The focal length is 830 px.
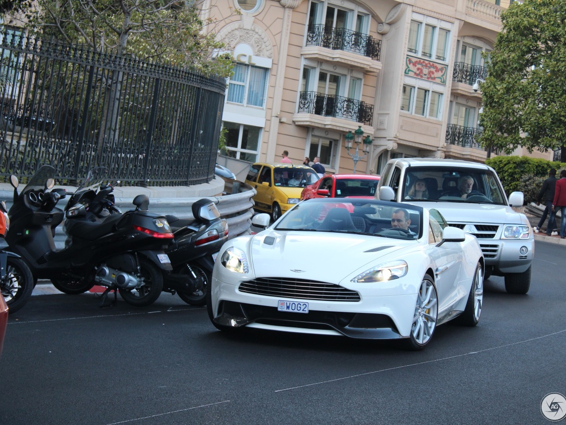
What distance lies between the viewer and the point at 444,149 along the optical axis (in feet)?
150

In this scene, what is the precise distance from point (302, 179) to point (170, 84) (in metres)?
13.0

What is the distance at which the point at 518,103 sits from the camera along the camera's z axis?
37.4 m

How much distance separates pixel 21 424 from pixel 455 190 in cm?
978

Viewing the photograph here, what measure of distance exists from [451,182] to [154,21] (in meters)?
7.19

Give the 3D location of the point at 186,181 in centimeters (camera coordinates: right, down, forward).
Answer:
(-172, -55, 1483)

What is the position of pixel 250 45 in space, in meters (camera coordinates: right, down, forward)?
(-1.53, -7.94, 39.34)

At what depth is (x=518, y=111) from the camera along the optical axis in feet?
123

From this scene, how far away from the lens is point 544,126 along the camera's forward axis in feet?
119

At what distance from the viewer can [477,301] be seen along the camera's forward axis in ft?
30.6

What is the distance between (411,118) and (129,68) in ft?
107

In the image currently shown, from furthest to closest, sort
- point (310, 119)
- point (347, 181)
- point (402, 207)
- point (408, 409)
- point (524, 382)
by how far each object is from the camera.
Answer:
point (310, 119) > point (347, 181) > point (402, 207) > point (524, 382) > point (408, 409)

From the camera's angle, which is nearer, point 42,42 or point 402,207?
point 402,207

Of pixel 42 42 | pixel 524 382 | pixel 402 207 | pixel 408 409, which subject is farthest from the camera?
pixel 42 42

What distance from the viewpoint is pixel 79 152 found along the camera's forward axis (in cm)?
1205

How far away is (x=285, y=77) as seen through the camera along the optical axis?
40.7 metres

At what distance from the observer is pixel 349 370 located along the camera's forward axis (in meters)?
6.42

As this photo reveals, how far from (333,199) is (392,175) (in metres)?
5.23

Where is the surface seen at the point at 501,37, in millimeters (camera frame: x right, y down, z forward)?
(10081, -8083, 38074)

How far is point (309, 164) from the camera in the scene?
121 ft

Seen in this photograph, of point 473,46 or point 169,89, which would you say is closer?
point 169,89

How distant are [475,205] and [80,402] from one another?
8.93 metres

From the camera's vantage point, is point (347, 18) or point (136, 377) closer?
point (136, 377)
